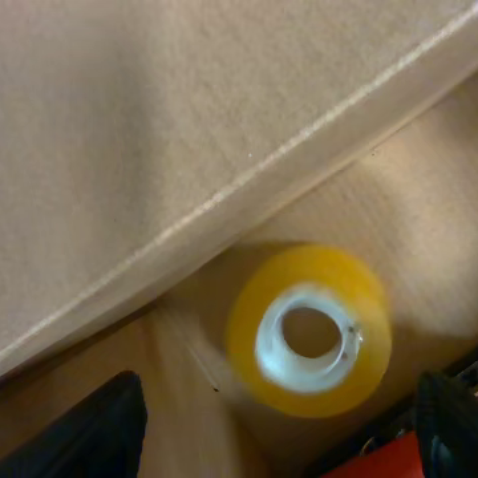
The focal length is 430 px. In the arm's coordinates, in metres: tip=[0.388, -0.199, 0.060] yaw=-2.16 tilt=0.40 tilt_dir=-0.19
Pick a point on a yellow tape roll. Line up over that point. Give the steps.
Yellow tape roll: at (312, 278)
Going straight down, the gripper lands at: (310, 314)
Gap right in the picture ≈ 0.001 m
Gap up in the picture ≈ 0.014 m
Picture right, in the arm's axes = (cos(yaw), sin(yaw)) = (cos(-2.16), sin(-2.16)) = (-0.556, -0.831)
Picture up, in the arm's axes = (-sin(yaw), cos(yaw)) = (0.831, -0.556)
Move = gap right × picture right + gap up × picture up = 0.001 × (-0.556, -0.831) + 0.014 × (0.831, -0.556) = (0.011, -0.009) m
New position = tip + move = (0.388, -0.199) + (0.011, -0.009) = (0.399, -0.208) m
Distance to move = √(0.011² + (-0.009)²) = 0.014 m
Lined up before the move (within 0.02 m)? 0.014 < 0.02, so yes
